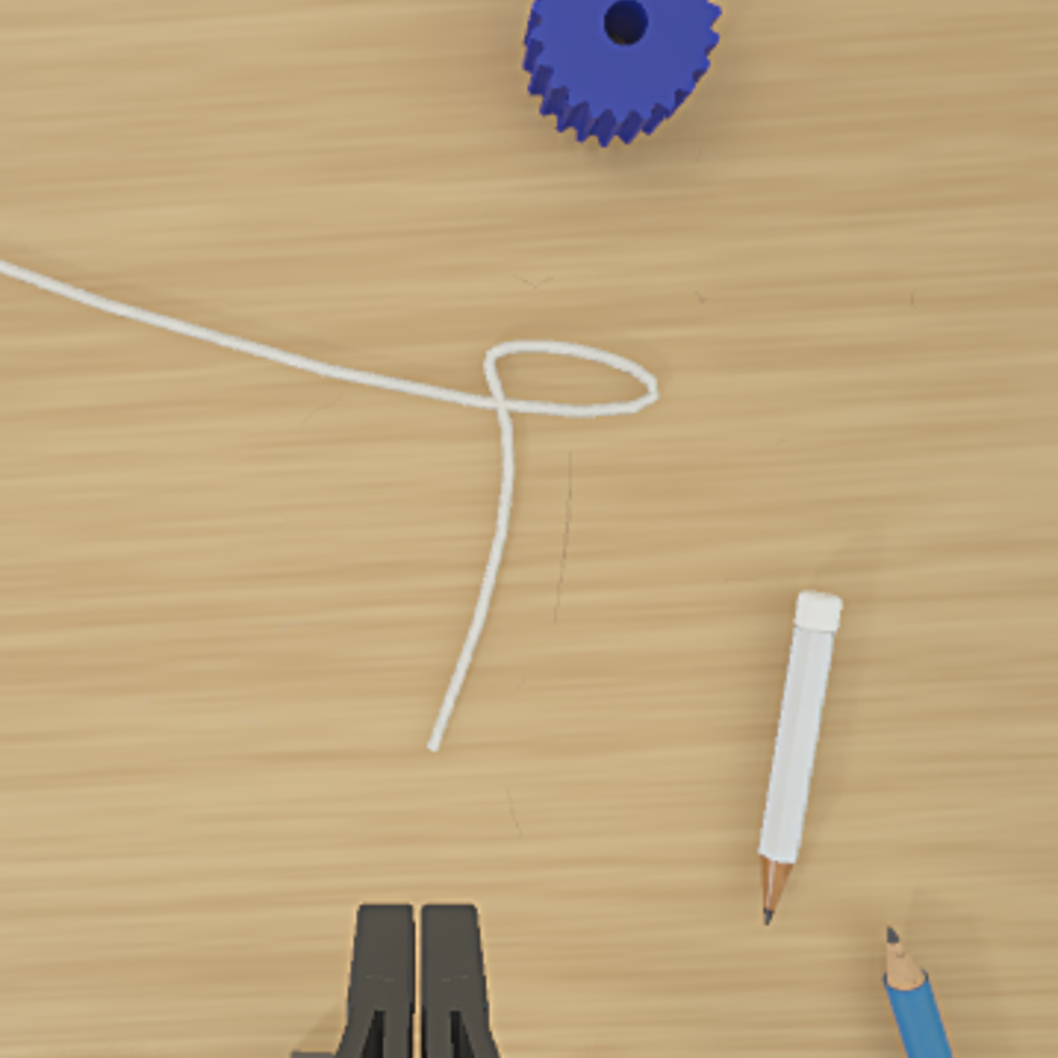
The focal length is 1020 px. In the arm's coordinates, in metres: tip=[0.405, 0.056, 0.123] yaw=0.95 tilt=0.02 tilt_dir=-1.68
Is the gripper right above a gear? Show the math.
Gear: pixel (608, 69)
Where the gripper would land: (425, 734)
Offset right in the picture ≈ 0.041 m
Offset up in the picture ≈ 0.166 m
Picture right, in the arm's axes = (cos(yaw), sin(yaw)) = (cos(0.95), sin(0.95)) = (0.582, 0.813)
Picture up, in the arm's axes = (-sin(yaw), cos(yaw)) = (-0.813, 0.582)
Move = offset right * picture right + offset up * picture up = 0.041 * (0.582, 0.813) + 0.166 * (-0.813, 0.582) = (-0.111, 0.130) m
Goal = tip + move = (0.405, 0.056) + (-0.111, 0.130) = (0.294, 0.186) m
Distance to move = sqrt((-0.111)^2 + 0.130^2) = 0.171 m
Lined up (within 0.02 m)? 0.171 >= 0.02, so no
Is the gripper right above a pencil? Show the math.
Pencil: pixel (797, 741)
Where the gripper would land: (425, 734)
Offset right in the picture ≈ 0.098 m
Offset up in the picture ≈ 0.002 m
Picture right, in the arm's axes = (cos(yaw), sin(yaw)) = (cos(0.95), sin(0.95)) = (0.582, 0.813)
Picture up, in the arm's axes = (-sin(yaw), cos(yaw)) = (-0.813, 0.582)
Move = offset right * picture right + offset up * picture up = 0.098 * (0.582, 0.813) + 0.002 * (-0.813, 0.582) = (0.055, 0.081) m
Goal = tip + move = (0.405, 0.056) + (0.055, 0.081) = (0.460, 0.137) m
Distance to move = sqrt(0.055^2 + 0.081^2) = 0.098 m
Lined up (within 0.02 m)? 0.098 >= 0.02, so no
